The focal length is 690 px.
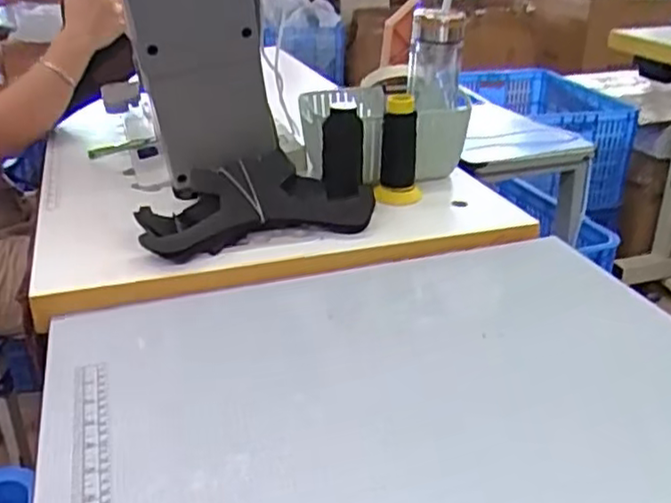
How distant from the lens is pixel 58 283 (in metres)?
0.627

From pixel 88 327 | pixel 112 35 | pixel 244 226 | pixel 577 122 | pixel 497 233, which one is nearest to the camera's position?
pixel 88 327

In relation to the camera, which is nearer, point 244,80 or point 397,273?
point 397,273

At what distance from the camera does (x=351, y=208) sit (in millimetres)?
776

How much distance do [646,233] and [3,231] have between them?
1916mm

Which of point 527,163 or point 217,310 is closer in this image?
point 217,310

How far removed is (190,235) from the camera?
0.697 meters

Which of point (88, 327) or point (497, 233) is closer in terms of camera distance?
point (88, 327)

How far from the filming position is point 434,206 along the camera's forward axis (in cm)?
84.1

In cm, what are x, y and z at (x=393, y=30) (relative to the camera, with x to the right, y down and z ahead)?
(9.0, -34.1, 106.4)

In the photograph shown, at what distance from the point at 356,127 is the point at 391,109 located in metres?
0.083

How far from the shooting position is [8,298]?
1.068 meters

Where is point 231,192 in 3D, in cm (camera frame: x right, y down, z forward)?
(-11.0, -6.3, 73.0)

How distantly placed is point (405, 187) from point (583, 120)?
1.475m

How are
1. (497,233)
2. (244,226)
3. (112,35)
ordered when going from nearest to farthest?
(244,226) → (497,233) → (112,35)

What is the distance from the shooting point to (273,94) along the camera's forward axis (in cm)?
104.5

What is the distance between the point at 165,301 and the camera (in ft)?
2.199

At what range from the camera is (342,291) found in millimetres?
728

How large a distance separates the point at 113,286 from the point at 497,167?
69.2 cm

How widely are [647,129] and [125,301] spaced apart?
6.847ft

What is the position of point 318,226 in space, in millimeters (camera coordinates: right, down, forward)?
(-19, -28, 763)

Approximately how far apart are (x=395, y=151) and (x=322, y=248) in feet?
0.623

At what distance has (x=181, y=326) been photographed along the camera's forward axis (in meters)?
0.681
